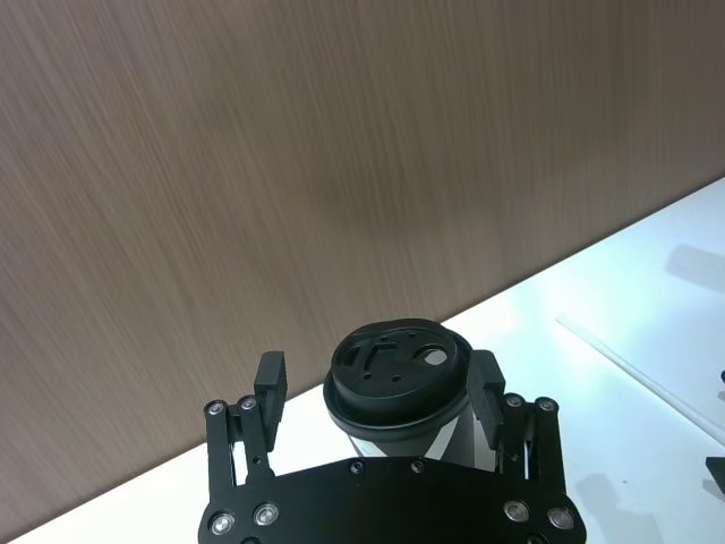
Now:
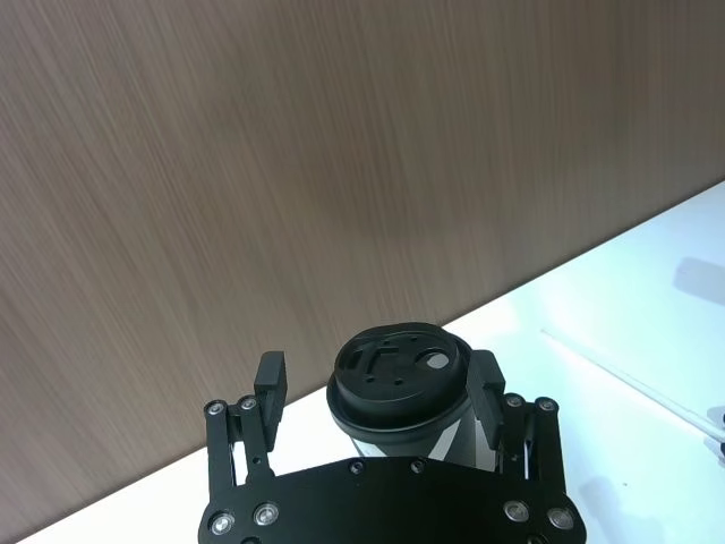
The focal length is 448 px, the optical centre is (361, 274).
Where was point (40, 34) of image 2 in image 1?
[31, 26]
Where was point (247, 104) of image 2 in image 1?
[243, 98]
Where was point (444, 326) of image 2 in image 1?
[443, 323]
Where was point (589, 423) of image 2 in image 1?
[589, 420]
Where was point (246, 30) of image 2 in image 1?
[242, 22]
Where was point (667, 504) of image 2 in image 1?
[668, 502]
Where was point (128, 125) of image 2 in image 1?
[122, 119]
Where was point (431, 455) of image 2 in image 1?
[428, 453]
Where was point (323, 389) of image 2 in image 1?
[320, 386]
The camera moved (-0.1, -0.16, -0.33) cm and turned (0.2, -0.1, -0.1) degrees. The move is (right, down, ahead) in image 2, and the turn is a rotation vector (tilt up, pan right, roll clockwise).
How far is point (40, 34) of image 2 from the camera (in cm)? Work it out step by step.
Match in image 1: (31, 26)
Lens distortion: small
Corrected for the turn = (31, 26) rotated by (-0.2, 0.1, 0.1) degrees = (33, 28)
Shift in x = 33 - 40 = -7 px, too small to triangulate
Estimated depth ~ 27.2 cm
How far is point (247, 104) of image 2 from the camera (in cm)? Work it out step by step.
Match in image 1: (243, 98)
Lens distortion: small
Corrected for the turn = (243, 98) rotated by (-0.2, 0.1, 0.1) degrees = (244, 100)
Shift in y = 100 - 104 = -4 px, too small to triangulate
Estimated depth ~ 33.2 cm
